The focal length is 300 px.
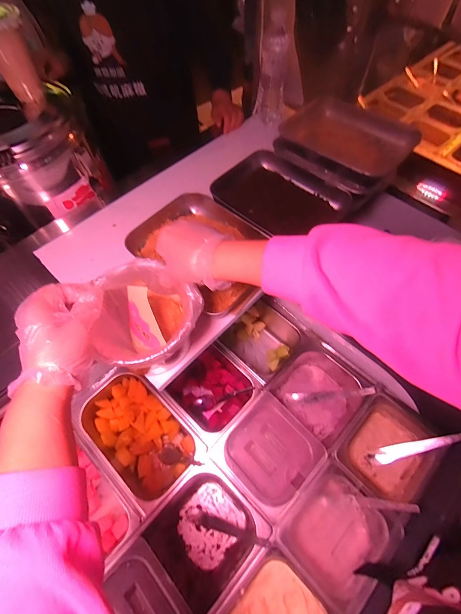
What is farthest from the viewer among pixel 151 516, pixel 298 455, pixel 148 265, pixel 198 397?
pixel 198 397

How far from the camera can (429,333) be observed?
24.4 cm

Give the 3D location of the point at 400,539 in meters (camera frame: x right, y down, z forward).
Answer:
(0.290, 0.397, 0.507)

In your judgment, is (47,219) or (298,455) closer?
(298,455)

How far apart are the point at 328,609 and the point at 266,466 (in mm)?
217

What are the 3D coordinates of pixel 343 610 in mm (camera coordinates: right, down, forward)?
(179, 479, 468)

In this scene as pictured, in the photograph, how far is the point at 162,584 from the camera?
1.588 ft

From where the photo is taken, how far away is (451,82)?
3.879ft

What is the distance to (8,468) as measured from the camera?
234mm

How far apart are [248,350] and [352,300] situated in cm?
51.2

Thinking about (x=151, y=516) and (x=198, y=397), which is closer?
(x=151, y=516)

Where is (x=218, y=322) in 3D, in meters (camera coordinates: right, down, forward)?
(-0.022, 0.027, 0.528)

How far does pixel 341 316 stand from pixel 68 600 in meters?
0.299

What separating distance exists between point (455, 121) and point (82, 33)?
134.0 cm

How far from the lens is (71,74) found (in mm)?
883

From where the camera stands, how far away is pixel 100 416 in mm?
653

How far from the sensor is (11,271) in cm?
79.1

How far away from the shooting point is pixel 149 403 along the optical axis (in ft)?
2.147

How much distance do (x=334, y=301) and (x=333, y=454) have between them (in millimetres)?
427

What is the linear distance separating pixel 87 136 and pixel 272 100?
1.519 feet

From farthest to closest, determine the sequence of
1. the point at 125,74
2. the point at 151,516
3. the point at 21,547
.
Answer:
the point at 125,74
the point at 151,516
the point at 21,547

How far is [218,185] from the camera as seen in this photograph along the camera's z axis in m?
0.676
